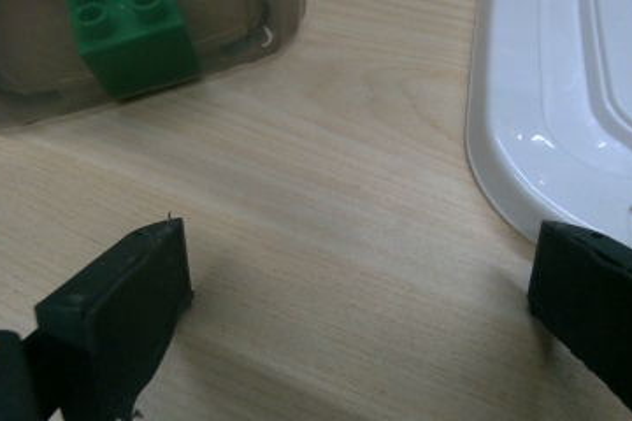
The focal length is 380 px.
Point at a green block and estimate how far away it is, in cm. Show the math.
Pixel: (134, 44)
Edge pixels: (79, 53), (184, 27)
Size in the image = sqrt((184 - 79)^2 + (53 - 27)^2) = 108 px
Actual size ≈ 3.1 cm
Depth = focal length * actual size / size in the image = 380 * 3.1 / 108 = 10.9 cm
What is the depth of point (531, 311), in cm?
9.6
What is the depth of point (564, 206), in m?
0.097
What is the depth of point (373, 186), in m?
0.114
